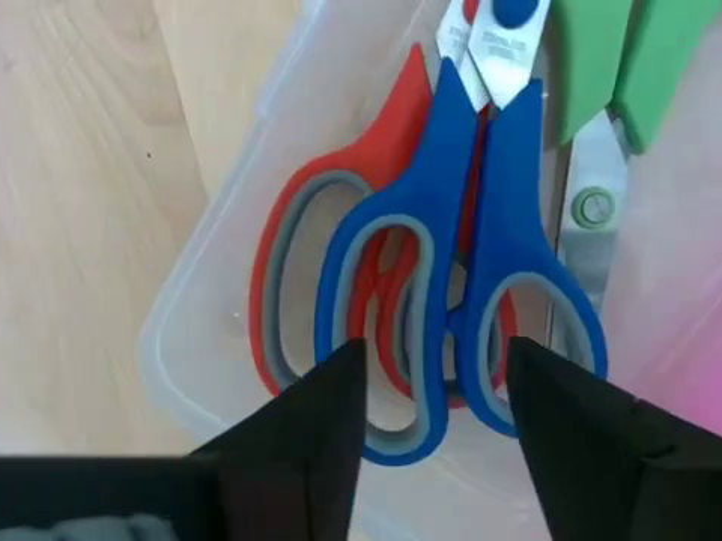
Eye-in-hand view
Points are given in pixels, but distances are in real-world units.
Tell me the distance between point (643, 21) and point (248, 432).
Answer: About 12.2 cm.
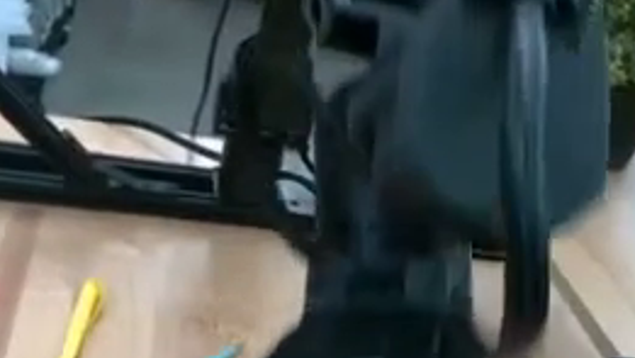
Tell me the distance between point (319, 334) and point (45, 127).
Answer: About 50.4 cm.
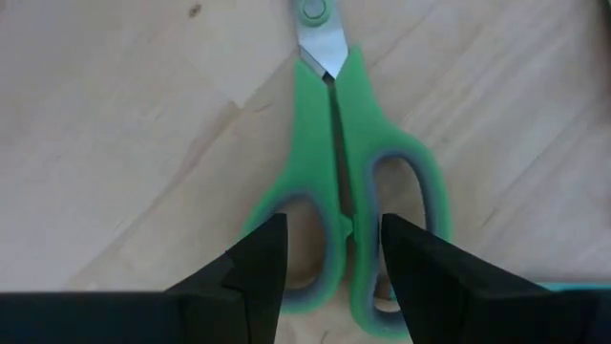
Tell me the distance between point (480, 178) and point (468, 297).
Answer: About 7.0 cm.
